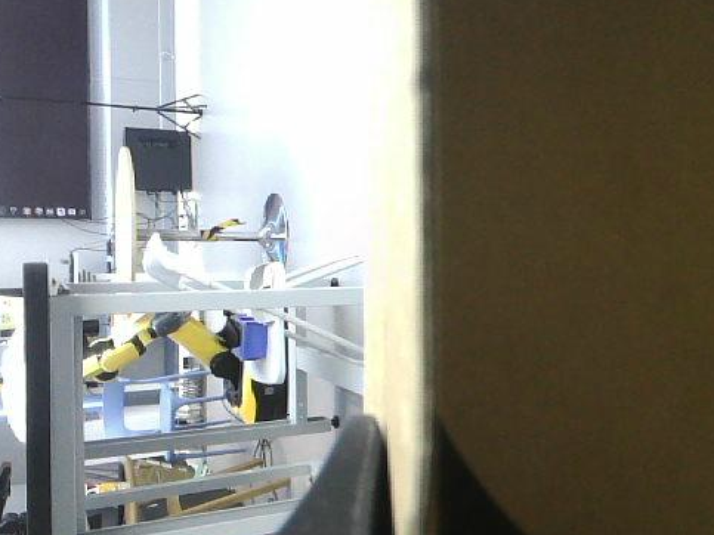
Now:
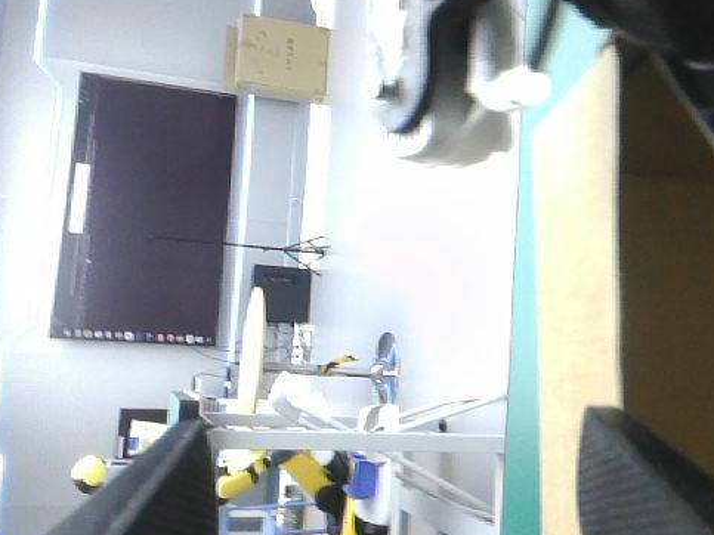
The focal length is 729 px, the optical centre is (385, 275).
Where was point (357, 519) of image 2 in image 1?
[253, 382]
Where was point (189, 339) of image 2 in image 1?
[61, 211]
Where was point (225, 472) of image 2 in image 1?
[110, 345]
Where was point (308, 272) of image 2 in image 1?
[186, 135]
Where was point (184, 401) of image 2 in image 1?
[30, 266]
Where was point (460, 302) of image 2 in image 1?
[348, 153]
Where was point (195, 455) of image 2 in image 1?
on the gripper
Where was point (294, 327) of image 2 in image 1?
[178, 195]
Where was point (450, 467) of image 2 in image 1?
[343, 323]
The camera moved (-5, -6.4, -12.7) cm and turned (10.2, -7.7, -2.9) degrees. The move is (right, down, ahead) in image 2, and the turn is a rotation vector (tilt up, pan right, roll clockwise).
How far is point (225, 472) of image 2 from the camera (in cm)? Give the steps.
Match in image 1: (110, 345)
Lens distortion: small
Without the rotation = (110, 345) rotated by (-10.2, 7.7, 2.9) degrees = (204, 462)
Parallax in x = 204 - 225 = -21 px
Pixels from centre = 204 - 385 = -181 px
Depth = (focal length * move right - pixels from centre * move ahead) / parallax = (729 * (-5) - (-181) * (-12.7)) / (-21) = (-3645 - 2298.7) / (-21) = -5943.7 / (-21) = 283.0 cm
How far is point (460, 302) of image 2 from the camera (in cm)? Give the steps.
Match in image 1: (348, 153)
Lens distortion: small
Without the rotation = (348, 153) rotated by (-10.2, 7.7, 2.9) degrees = (449, 285)
Parallax in y = 285 - 302 = -17 px
Pixels from centre = 285 - 275 = 10 px
Depth = (focal length * move down - pixels from centre * move ahead) / parallax = (729 * (-6.4) - 10 * (-12.7)) / (-17) = (-4665.6 - (-127)) / (-17) = -4538.6 / (-17) = 267.0 cm
